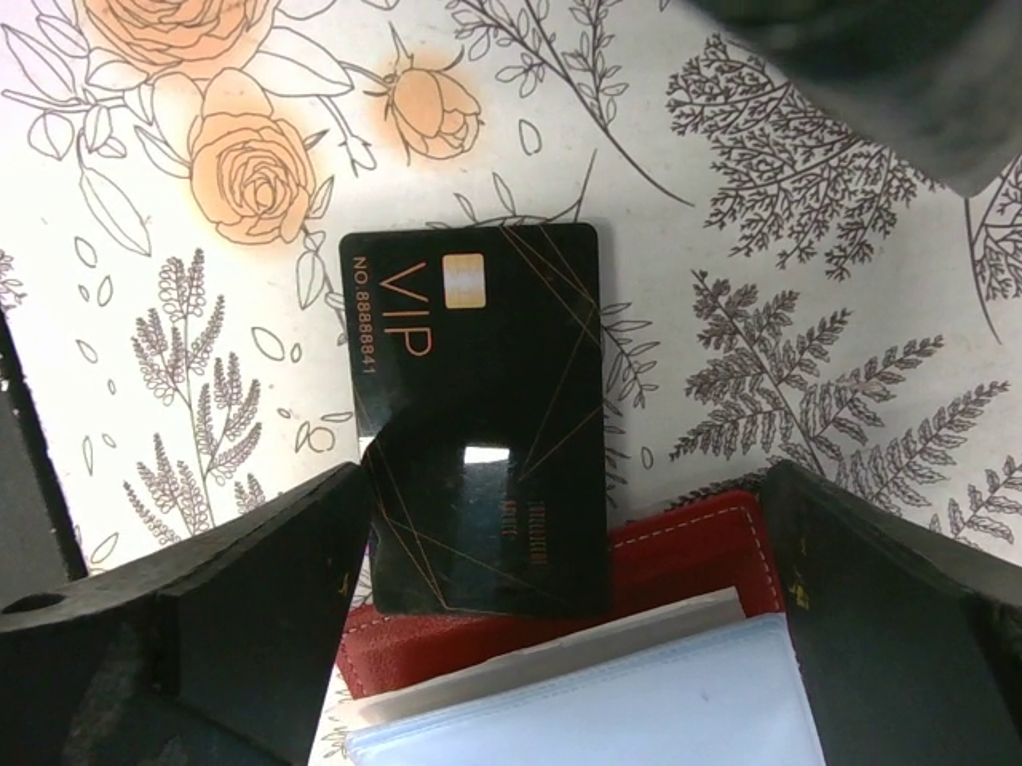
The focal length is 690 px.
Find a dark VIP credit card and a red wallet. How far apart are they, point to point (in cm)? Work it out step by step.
Dark VIP credit card: pixel (470, 299), depth ≈ 14.4 cm
Red wallet: pixel (690, 551), depth ≈ 15.1 cm
Difference across the image ≈ 7.2 cm
Depth difference = 15.1 − 14.4 = 0.7 cm
Total distance = √(difference across the image² + depth difference²) = √(7.2² + 0.7²) = 7.2 cm
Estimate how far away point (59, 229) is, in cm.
14.4
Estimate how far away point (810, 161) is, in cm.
13.8
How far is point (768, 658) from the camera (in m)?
0.137
